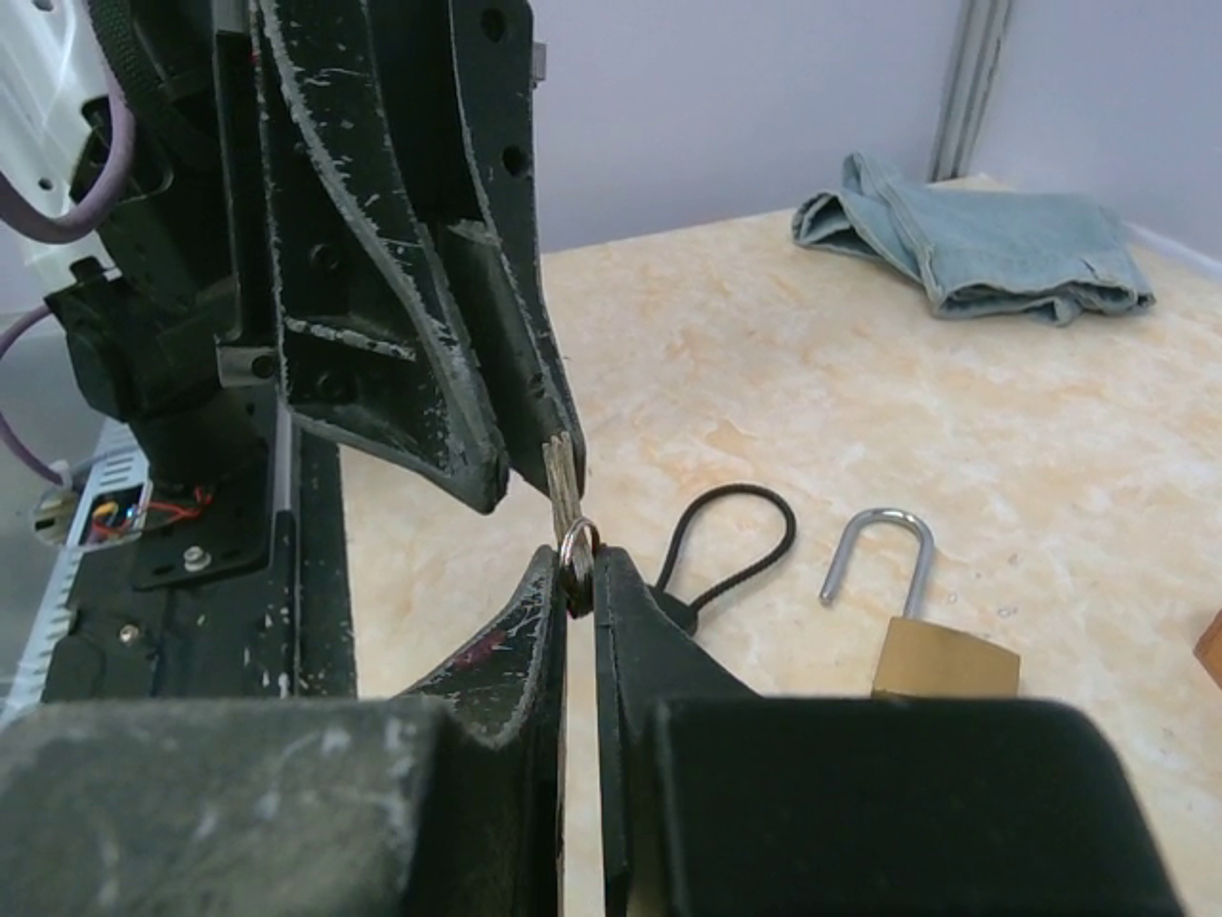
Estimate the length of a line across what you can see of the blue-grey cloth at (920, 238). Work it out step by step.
Real span ≈ 28.4 cm
Opposite edges: (794, 215), (1148, 282)
Apparent span = √((1148 − 794)² + (282 − 215)²) = 360 px
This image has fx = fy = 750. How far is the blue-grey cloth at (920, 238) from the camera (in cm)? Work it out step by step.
Depth = focal length × real span ÷ apparent span = 750 × 28.4 ÷ 360 = 59.2 cm
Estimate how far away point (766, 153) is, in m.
0.792
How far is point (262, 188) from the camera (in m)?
0.180
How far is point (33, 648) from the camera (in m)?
0.373
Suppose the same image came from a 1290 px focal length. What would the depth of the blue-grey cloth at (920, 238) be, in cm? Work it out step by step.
Depth = focal length × real span ÷ apparent span = 1290 × 28.4 ÷ 360 = 101.8 cm
